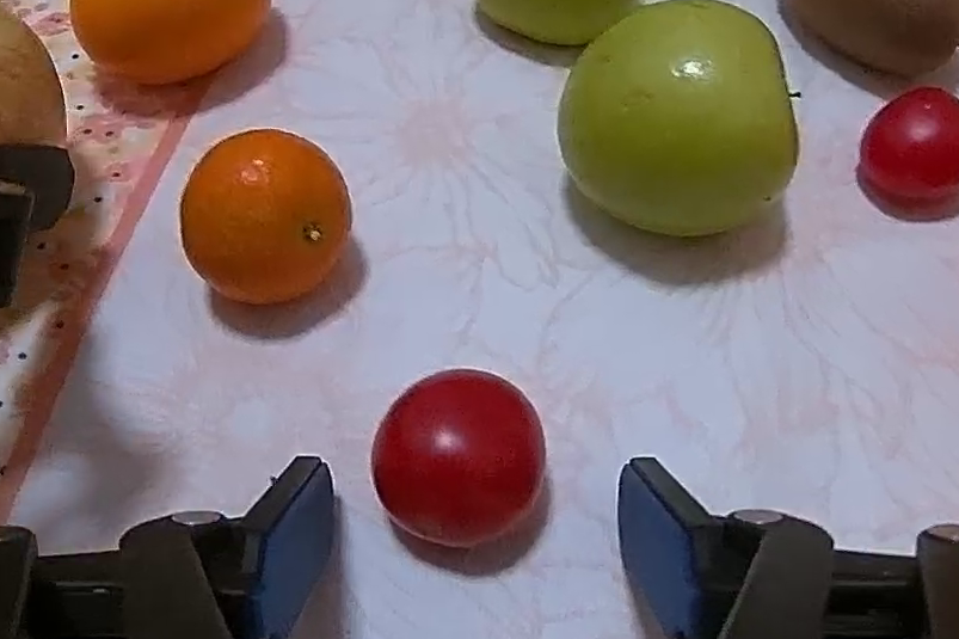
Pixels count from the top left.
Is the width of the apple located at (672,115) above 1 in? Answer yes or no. yes
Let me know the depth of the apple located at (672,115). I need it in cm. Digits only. 17.8
